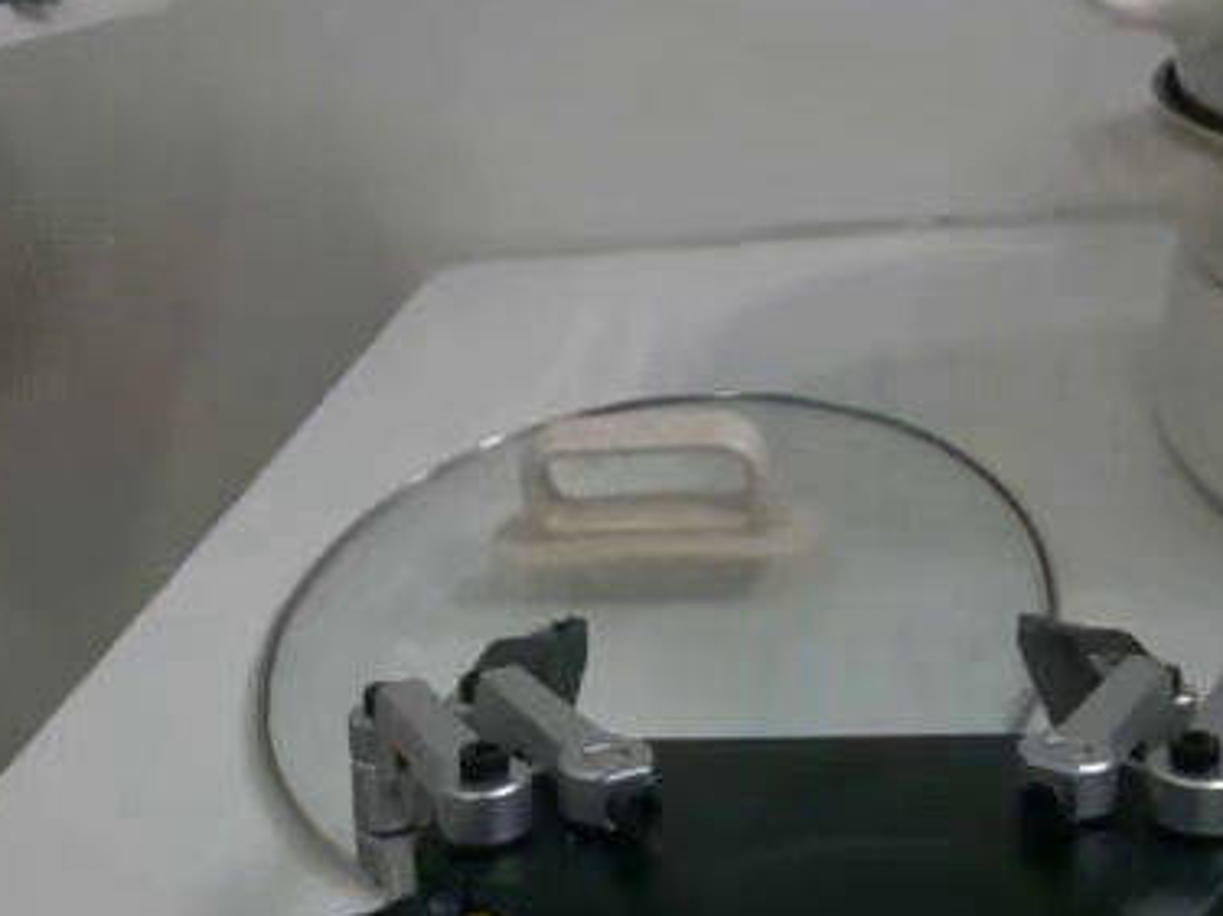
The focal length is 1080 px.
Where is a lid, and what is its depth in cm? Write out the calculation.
Position in the image: (794, 559)
Endpoints: (258, 673), (1033, 525)
Size in pixels = sqrt((1033 - 258)^2 + (673 - 525)^2) = 789 px
True size ≈ 29.0 cm
Depth = focal length * true size / size in pixels = 1080 * 29.0 / 789 = 39.7 cm
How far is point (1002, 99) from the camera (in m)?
0.689
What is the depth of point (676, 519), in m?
0.385
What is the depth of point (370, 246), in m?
0.765
